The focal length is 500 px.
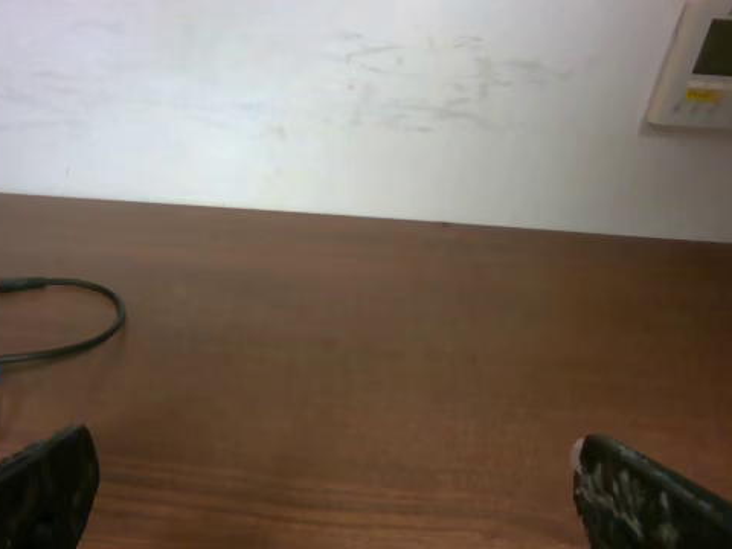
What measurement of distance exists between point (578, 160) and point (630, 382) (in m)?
0.303

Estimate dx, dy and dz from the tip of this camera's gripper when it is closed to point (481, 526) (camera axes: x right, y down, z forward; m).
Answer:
(0.068, 0.103, 0.177)

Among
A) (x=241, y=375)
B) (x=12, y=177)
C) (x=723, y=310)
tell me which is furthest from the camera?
(x=12, y=177)

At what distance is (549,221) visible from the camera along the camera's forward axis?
638 millimetres

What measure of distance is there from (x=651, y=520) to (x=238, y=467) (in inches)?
10.03

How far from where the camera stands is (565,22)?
523 mm

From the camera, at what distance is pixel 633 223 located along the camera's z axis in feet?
2.099

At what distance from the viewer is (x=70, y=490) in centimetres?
8.2

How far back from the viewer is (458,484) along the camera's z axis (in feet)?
0.968

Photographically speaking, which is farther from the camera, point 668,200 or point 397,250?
point 668,200

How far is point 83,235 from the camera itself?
52.2 centimetres

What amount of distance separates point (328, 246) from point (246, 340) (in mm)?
185

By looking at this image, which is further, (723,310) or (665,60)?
(665,60)

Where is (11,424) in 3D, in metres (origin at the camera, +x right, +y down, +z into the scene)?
(-0.223, 0.095, 0.297)

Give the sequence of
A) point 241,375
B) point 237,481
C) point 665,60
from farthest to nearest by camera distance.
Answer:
point 665,60, point 241,375, point 237,481

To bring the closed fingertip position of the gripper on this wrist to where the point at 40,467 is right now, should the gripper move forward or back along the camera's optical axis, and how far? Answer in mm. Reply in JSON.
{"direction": "back", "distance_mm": 21}

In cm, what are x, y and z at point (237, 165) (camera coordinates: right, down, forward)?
(-15.7, -13.2, 59.2)

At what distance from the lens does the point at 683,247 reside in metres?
0.634

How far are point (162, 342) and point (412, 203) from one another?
0.354 m

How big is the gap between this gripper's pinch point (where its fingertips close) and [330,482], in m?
0.211

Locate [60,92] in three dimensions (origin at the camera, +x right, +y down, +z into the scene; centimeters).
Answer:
(-35.1, -20.9, 54.4)

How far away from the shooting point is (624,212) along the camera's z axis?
2.075ft

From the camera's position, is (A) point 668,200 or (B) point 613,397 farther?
(A) point 668,200

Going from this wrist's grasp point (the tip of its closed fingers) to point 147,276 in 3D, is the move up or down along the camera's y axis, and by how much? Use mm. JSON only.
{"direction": "up", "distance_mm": 32}

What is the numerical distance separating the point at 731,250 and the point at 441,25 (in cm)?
45.8

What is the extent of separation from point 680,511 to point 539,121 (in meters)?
0.566

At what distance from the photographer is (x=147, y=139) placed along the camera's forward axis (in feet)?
1.881
